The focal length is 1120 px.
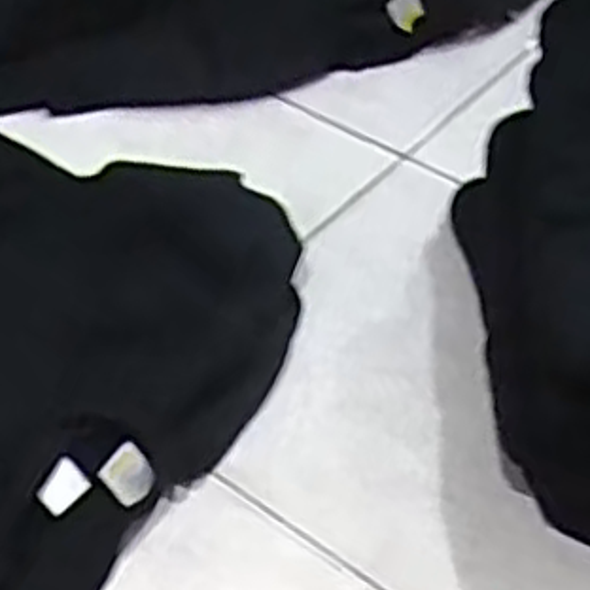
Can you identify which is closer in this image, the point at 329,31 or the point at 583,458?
the point at 583,458

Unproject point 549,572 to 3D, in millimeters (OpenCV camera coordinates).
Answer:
(162, 178, 745)

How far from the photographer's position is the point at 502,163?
97.9 centimetres

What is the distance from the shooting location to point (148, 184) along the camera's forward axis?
0.938m

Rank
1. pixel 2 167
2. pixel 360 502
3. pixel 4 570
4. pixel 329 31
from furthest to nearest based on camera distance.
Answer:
1. pixel 329 31
2. pixel 2 167
3. pixel 360 502
4. pixel 4 570

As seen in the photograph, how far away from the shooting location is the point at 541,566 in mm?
748

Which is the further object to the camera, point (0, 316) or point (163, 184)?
point (163, 184)

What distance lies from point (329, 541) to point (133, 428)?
153 mm

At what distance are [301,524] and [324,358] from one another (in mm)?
150

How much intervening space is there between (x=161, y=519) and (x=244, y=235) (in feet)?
0.842

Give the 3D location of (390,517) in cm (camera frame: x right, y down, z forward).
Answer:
(6.3, 14.9, 77.0)

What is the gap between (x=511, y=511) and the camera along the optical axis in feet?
2.555

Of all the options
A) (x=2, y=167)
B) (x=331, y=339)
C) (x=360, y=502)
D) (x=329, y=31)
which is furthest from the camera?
(x=329, y=31)

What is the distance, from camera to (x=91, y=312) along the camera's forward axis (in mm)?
829

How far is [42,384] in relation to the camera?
782 millimetres

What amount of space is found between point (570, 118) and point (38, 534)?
51.7 centimetres

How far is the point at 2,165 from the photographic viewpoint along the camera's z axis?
98.2 centimetres

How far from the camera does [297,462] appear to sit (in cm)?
78.9

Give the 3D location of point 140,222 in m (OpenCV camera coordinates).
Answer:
(-0.123, -0.058, 0.888)

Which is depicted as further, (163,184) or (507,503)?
(163,184)

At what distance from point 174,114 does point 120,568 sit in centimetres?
50.2

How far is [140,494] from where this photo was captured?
2.465ft

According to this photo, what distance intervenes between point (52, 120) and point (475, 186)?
40.6 cm
